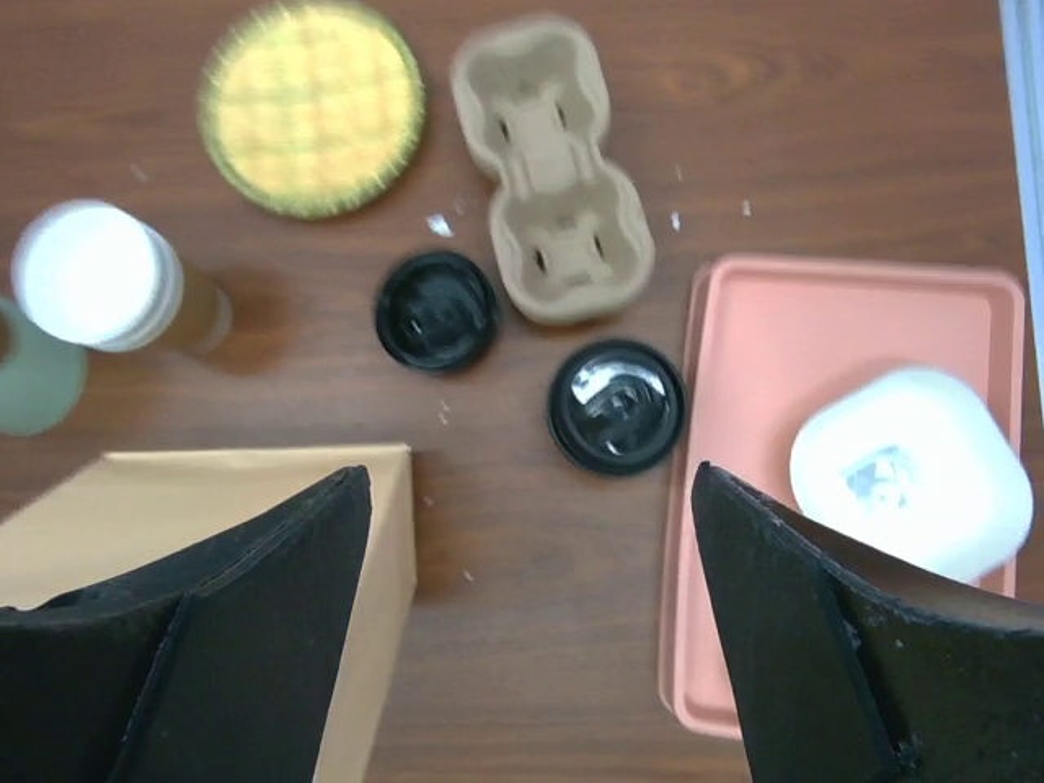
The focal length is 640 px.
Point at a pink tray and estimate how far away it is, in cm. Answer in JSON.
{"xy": [783, 312], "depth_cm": 48.0}
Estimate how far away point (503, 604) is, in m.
0.486
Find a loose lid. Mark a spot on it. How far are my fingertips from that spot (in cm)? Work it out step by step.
Where the fingertips would meet: pixel (528, 479), depth: about 14.9 cm
Loose lid: pixel (436, 312), depth: about 47.4 cm
Forward = object depth - fingertip depth = 47.4 - 14.9 = 32.5 cm
Right of the fingertips: about -7.1 cm
Down from the fingertips: about -8.4 cm
Straight-line distance = sqrt(forward^2 + right^2 + down^2) = sqrt(32.5^2 + (-7.1)^2 + (-8.4)^2) = 34.3 cm
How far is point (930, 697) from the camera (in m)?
0.062
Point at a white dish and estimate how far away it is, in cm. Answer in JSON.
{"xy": [912, 470], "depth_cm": 44.6}
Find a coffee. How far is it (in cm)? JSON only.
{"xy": [619, 406], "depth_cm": 39.3}
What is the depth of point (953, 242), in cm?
50.0
